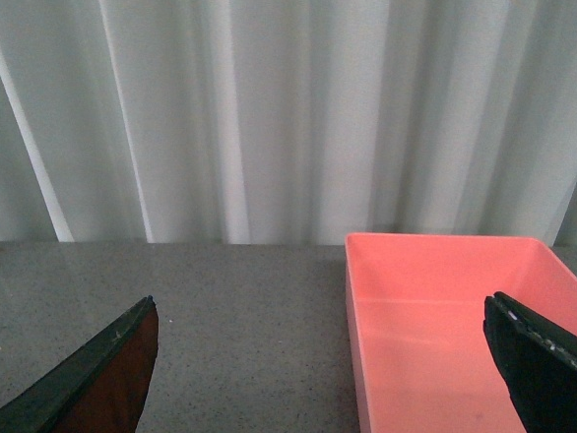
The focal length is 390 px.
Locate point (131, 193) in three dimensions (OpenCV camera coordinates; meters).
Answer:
(-0.261, -0.038, 0.644)

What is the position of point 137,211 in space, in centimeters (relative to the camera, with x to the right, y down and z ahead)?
(-25.6, -0.9, 65.6)

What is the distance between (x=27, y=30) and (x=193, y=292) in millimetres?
414

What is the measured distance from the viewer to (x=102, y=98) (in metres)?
0.580

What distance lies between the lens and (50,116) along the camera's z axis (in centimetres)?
56.6

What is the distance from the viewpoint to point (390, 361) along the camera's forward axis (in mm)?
436

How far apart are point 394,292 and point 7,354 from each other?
0.480m

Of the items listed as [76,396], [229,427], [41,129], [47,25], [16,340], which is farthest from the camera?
[41,129]

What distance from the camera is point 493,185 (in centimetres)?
64.4

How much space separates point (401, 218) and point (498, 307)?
603 millimetres

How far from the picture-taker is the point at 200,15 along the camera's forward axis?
1.694ft

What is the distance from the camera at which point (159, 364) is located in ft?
1.439

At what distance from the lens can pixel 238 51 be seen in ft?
1.661

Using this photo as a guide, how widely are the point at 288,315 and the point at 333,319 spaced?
0.190 ft

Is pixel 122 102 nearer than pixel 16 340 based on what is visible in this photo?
No

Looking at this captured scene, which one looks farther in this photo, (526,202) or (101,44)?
(526,202)

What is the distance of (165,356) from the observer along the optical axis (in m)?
0.448
